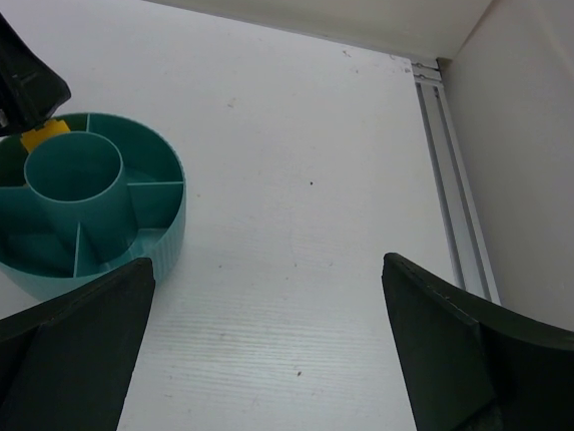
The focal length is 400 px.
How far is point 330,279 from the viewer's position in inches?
15.66

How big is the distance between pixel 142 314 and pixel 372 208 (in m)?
0.35

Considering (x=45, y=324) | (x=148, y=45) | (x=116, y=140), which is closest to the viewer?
(x=45, y=324)

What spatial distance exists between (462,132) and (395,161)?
0.16m

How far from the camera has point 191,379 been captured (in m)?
0.32

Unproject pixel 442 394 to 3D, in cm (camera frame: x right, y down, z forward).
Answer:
(3.7, 4.3, 9.5)

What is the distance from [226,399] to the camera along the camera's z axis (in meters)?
0.32

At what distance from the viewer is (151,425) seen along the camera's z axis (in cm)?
30.0

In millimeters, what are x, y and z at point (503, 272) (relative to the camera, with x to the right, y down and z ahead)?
(258, 67, 472)

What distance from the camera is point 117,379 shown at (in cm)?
11.5

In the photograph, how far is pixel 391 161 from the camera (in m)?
0.50

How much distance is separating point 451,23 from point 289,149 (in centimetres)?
37.4

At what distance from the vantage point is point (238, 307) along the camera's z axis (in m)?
0.36

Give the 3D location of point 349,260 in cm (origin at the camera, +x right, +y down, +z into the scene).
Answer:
(6.5, 4.6, 41.5)

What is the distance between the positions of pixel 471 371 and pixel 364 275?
33.3 centimetres

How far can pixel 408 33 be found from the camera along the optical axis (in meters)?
0.64

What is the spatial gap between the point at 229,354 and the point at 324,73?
16.06 inches

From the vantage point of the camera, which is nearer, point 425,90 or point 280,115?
point 280,115

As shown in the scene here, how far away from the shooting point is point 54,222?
27.4 cm

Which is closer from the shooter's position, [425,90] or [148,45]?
[148,45]

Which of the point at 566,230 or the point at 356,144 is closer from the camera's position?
the point at 566,230

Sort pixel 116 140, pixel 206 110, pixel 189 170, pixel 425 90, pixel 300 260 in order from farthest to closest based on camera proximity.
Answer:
pixel 425 90, pixel 206 110, pixel 189 170, pixel 300 260, pixel 116 140

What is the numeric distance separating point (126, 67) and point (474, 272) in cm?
48.8
